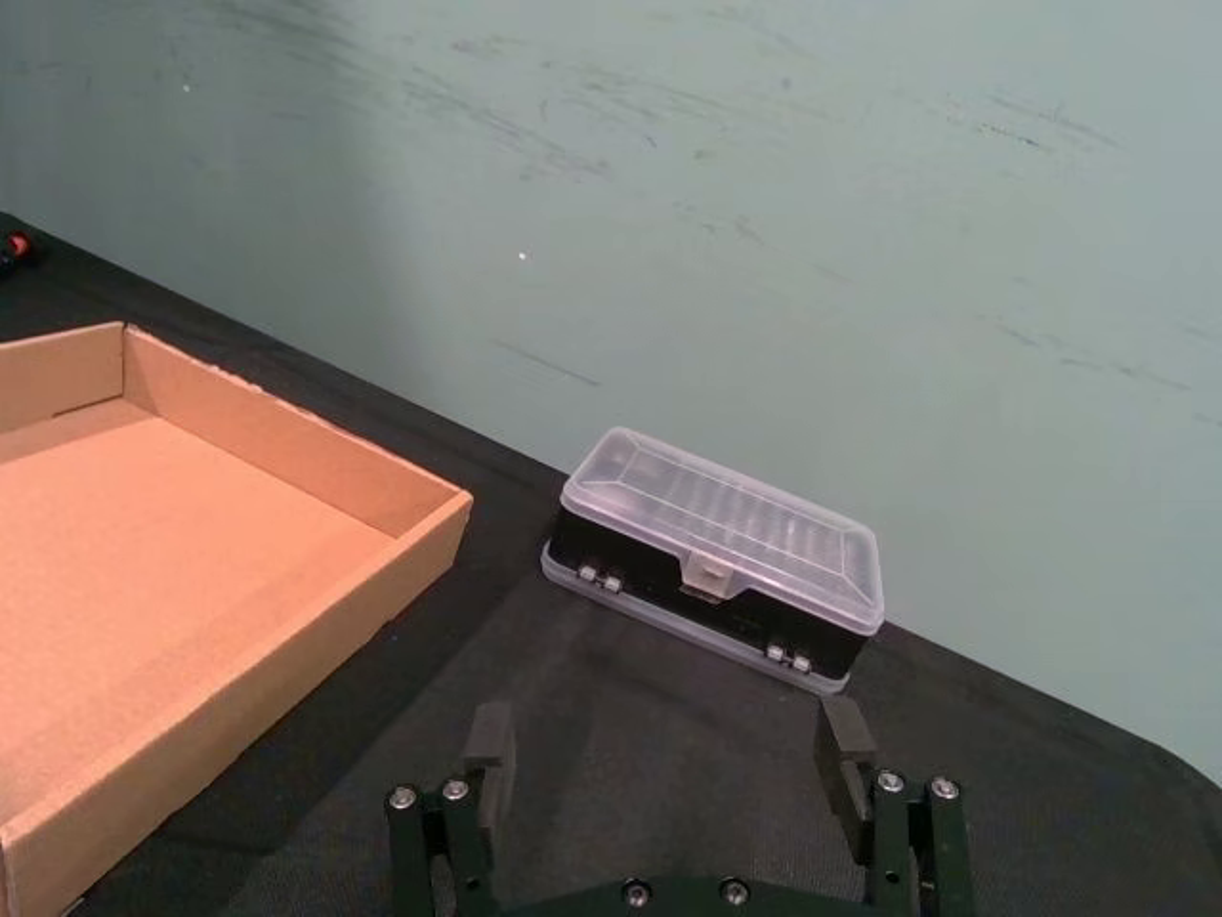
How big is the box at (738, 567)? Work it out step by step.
Real size ~ 15.1 cm
Edge pixels: (561, 494), (879, 625)
Apparent size = sqrt((879 - 561)**2 + (625 - 494)**2) = 344 px
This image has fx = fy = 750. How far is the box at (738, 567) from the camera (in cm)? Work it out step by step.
Distance = focal length * real size / apparent size = 750 * 15.1 / 344 = 32.9 cm
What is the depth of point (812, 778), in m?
0.304
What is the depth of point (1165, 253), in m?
0.537
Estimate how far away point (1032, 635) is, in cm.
66.7
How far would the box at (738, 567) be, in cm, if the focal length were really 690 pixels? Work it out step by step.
Distance = focal length * real size / apparent size = 690 * 15.1 / 344 = 30.3 cm
